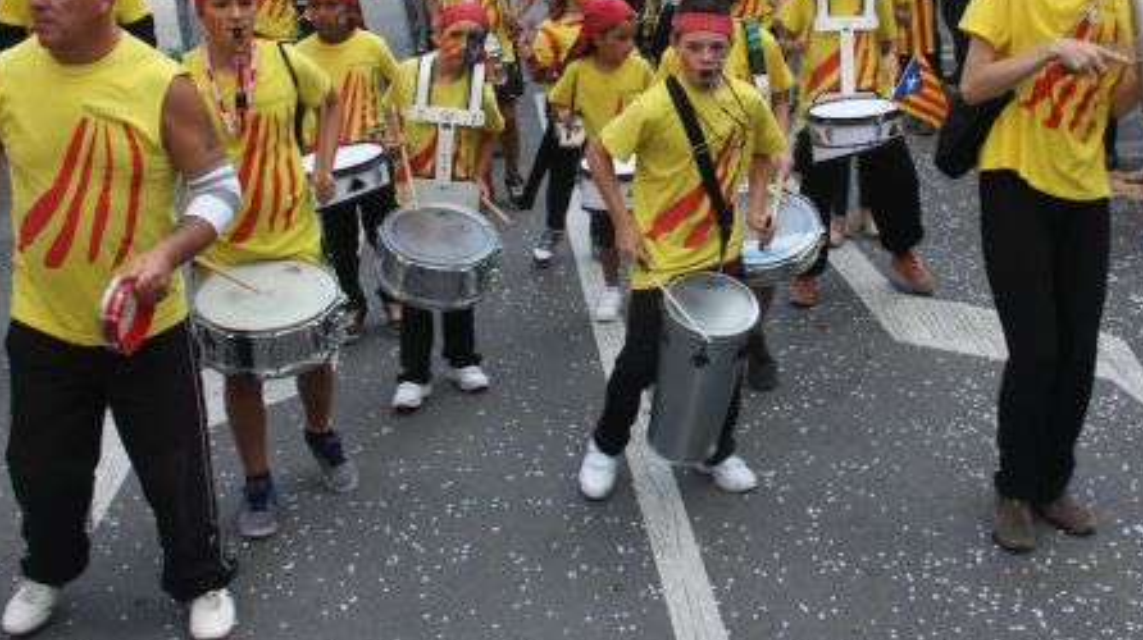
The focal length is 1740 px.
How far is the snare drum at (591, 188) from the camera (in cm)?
734.6
